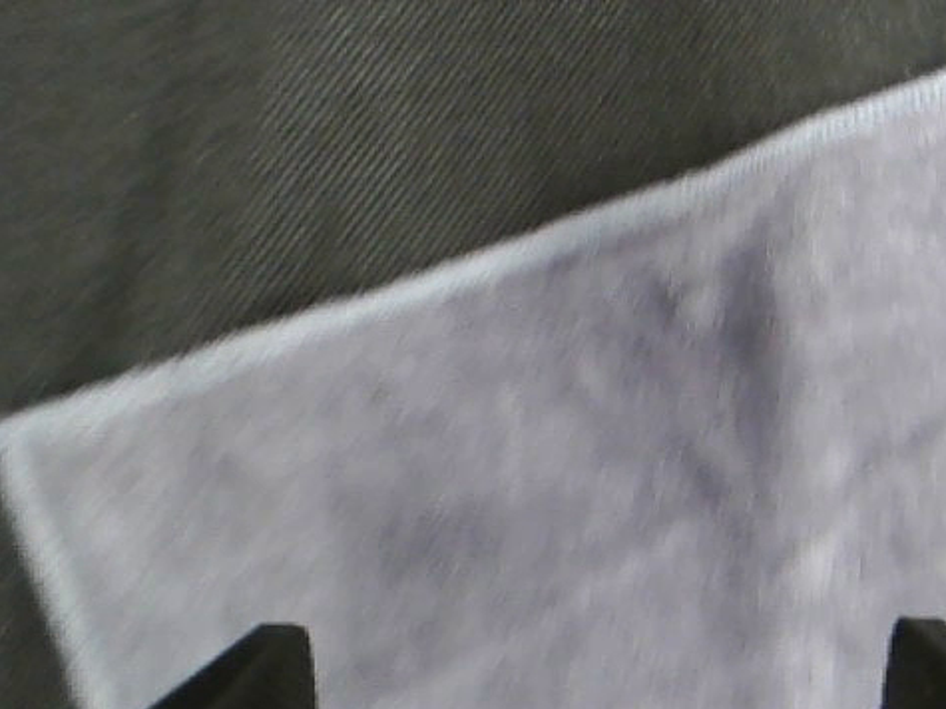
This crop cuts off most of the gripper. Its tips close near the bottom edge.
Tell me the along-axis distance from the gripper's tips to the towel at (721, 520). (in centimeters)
Around 7.3 cm to go.

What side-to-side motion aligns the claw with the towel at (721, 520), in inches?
For the towel at (721, 520): 1.0 in right.

